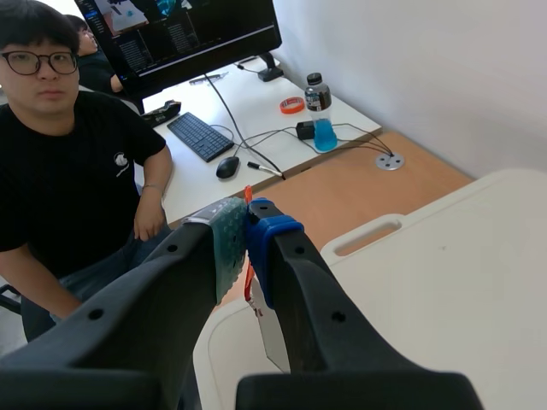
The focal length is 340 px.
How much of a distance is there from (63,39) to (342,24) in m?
0.751

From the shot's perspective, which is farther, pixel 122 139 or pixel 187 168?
pixel 187 168

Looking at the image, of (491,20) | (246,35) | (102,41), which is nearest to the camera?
(491,20)

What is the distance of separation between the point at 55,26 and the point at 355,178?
2.467 feet

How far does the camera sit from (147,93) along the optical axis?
3.999 feet

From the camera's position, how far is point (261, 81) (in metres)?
1.494

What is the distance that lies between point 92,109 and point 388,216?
0.804 metres

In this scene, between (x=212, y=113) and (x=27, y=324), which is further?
(x=212, y=113)

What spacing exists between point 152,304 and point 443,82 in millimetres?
837

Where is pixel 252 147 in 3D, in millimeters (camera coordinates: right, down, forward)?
(-85, -185, 1110)

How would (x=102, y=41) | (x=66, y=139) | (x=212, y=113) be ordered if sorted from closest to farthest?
(x=66, y=139), (x=102, y=41), (x=212, y=113)

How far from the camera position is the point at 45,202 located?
0.823 metres

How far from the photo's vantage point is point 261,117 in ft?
4.088

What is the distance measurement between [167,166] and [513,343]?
3.234 ft

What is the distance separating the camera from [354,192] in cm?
85.6

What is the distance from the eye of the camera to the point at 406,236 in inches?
17.75

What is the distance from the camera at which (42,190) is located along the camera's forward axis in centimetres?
80.5

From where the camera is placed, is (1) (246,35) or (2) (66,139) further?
(1) (246,35)

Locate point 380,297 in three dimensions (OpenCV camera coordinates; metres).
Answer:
(0.122, 0.113, 0.397)

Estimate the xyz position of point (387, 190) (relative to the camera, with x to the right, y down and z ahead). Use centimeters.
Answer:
(27.1, -3.3, 83.1)

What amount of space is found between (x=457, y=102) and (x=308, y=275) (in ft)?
2.614

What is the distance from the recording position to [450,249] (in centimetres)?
42.0

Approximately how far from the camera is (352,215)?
800 mm
